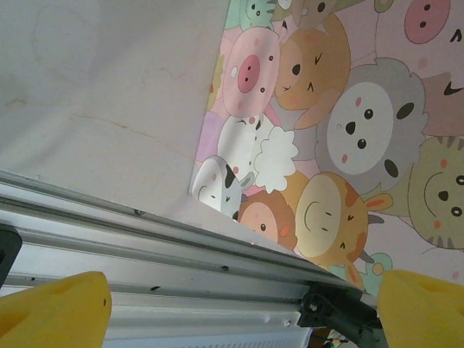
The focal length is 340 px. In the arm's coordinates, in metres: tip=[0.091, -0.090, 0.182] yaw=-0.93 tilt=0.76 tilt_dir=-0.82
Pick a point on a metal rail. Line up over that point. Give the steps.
Metal rail: pixel (135, 248)
Spot straight below the gripper: (52, 145)
Gap right in the image: about 0.044 m
Gap up in the image: about -0.101 m
Image right, in the arm's axes = (cos(yaw), sin(yaw)) = (cos(-0.93), sin(-0.93)) = (0.598, -0.802)
Image up, in the arm's axes = (-sin(yaw), cos(yaw)) = (0.802, 0.598)
Move = gap right * image right + gap up * image up = 0.044 * (0.598, -0.802) + (-0.101) * (0.802, 0.598) = (-0.055, -0.096) m
Goal = tip + move = (0.091, -0.090) + (-0.055, -0.096) = (0.036, -0.186) m
Length of the move = sqrt((-0.055)^2 + (-0.096)^2) = 0.111 m
Already lined up (within 0.02 m)? 0.111 >= 0.02, so no
